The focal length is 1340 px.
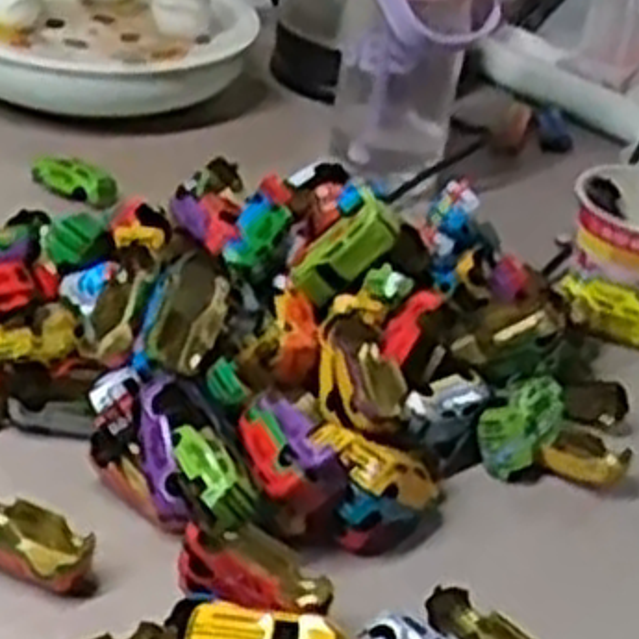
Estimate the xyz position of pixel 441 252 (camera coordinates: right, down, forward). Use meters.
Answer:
(0.070, -0.038, 0.786)

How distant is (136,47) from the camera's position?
1.02m

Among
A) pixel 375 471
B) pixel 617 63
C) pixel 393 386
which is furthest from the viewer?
pixel 617 63

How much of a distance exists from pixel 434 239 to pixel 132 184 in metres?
0.23

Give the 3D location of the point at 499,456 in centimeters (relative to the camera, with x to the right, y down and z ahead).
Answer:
(8.8, 6.8, 66.3)

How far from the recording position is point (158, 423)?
1.972ft

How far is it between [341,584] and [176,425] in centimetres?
10.6

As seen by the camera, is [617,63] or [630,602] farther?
[617,63]

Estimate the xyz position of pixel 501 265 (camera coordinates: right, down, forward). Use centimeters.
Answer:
(10.1, -3.0, 76.3)

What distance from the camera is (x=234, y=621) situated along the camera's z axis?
515mm

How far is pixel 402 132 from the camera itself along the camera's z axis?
3.078 ft

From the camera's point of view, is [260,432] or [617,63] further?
[617,63]

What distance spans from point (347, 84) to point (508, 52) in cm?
24.5

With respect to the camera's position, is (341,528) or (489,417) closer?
(341,528)

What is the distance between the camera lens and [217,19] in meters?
1.04

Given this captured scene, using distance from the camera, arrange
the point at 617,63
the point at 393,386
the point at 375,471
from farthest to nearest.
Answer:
the point at 617,63, the point at 393,386, the point at 375,471

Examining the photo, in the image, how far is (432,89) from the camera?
0.91m

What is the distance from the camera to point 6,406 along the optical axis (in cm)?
65.2

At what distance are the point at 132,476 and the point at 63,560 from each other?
6.8cm

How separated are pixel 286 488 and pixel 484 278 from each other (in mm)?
233

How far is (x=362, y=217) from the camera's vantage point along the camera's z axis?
2.279 ft

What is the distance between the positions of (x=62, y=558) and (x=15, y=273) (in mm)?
188

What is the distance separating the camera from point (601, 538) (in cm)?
67.3
